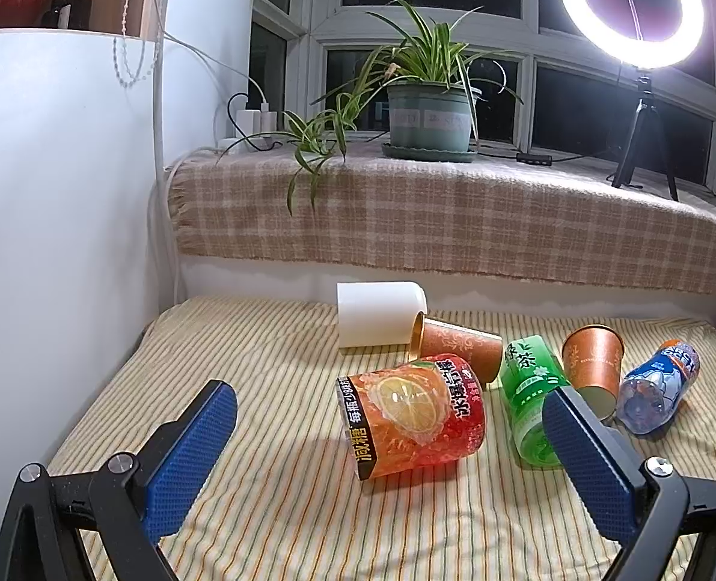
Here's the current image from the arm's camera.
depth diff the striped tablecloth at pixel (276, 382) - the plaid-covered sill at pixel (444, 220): -0.079 m
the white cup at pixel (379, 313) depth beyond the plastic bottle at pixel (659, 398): 0.151 m
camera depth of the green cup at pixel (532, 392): 0.264 m
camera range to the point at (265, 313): 0.488 m
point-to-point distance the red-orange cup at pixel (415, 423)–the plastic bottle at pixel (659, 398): 0.230 m
